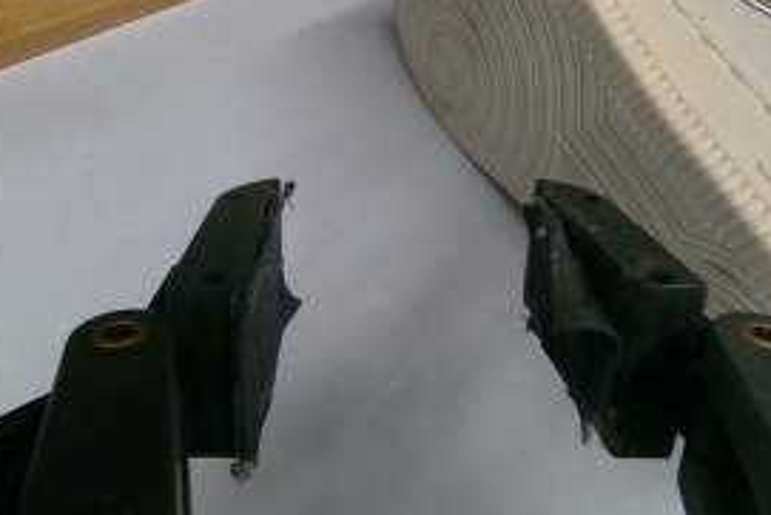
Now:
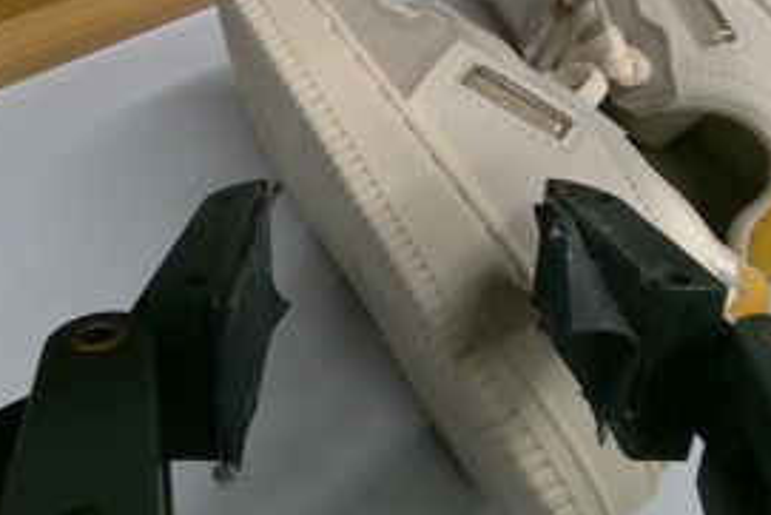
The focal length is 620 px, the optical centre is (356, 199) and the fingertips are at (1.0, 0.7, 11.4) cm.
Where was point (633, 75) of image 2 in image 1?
out of view
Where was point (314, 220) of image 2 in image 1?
[480, 147]
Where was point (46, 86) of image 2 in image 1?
[195, 14]
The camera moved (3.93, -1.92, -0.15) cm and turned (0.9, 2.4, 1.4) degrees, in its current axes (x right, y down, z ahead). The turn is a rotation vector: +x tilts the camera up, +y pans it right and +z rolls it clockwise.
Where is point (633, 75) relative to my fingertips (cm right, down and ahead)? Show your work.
In image 1: out of view, so can't triangulate
Depth by eye ≈ 16.8 cm
Right of the camera = (x − centre x) × depth / focal length = (633 − 356) × 16.8 / 620 = 7.5 cm
Down from the camera = (y − centre y) × depth / focal length = (75 − 199) × 16.8 / 620 = -3.4 cm
Offset = (right, down, depth) − fingertips = (7.5, -3.4, 16.8) − (1.0, 0.7, 11.4) = (6.5, -4.1, 5.4) cm
If I closed now, would that point be between the fingertips? no
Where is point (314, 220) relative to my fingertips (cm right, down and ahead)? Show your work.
In image 1: (480, 147)
Lens distortion: small
Without the rotation = (480, 147) rotated by (-0.9, -2.4, -1.4) degrees = (452, 154)
Shift in x = 452 − 314 = 138 px
Pixels from centre = 452 − 356 = 96 px
Depth = (focal length × move right − pixels from centre × move ahead) / shift = (620 × 3.93 − 96 × (-0.15)) / 138 = (2436.6 − (-14.4)) / 138 = 2451 / 138 = 17.8 cm
Right of the camera = (x − centre x) × depth / focal length = (314 − 356) × 17.8 / 620 = -1.2 cm
Down from the camera = (y − centre y) × depth / focal length = (220 − 199) × 17.8 / 620 = 0.6 cm
Offset = (right, down, depth) − fingertips = (-1.2, 0.6, 17.8) − (1.0, 0.7, 11.4) = (-2.2, -0.1, 6.4) cm
If I closed now, would that point be between the fingertips? no
